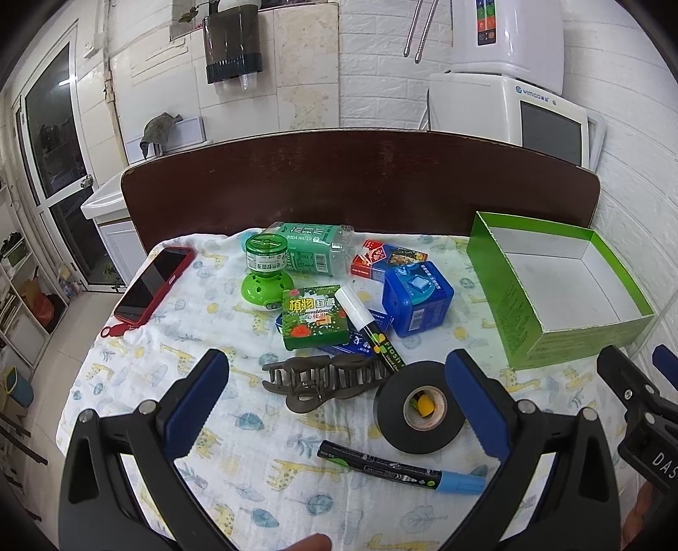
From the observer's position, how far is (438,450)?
0.17 m

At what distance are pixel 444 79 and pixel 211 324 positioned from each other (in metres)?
0.70

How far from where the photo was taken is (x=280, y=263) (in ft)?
0.86

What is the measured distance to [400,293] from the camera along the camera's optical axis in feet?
0.78

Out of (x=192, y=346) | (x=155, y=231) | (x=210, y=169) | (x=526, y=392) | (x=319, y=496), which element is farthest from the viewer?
(x=155, y=231)

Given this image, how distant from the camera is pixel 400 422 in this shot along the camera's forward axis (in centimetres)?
16.7

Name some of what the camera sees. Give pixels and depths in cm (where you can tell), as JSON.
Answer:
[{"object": "tape roll", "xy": [423, 407], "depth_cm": 18.7}, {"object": "green carton", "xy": [315, 317], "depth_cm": 23.9}, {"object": "card pack", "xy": [387, 261]}, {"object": "hair clip", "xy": [323, 379], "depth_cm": 19.5}, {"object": "green jar", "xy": [265, 271], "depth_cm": 25.8}, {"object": "red phone", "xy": [153, 284], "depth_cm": 32.6}]

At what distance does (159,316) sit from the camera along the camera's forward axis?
0.946 ft

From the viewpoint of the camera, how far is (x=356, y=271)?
1.084 feet

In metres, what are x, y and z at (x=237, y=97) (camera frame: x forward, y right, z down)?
(0.642, -0.331, -0.581)

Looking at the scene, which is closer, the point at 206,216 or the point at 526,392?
the point at 526,392

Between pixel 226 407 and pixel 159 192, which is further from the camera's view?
pixel 159 192

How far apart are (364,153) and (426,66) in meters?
0.62

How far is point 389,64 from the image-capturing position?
0.58 m

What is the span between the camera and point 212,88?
60.7 centimetres

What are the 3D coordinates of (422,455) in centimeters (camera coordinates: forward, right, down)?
(16.7, 6.7, 14.5)

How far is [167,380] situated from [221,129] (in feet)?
2.69

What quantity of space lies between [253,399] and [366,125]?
2.652 ft
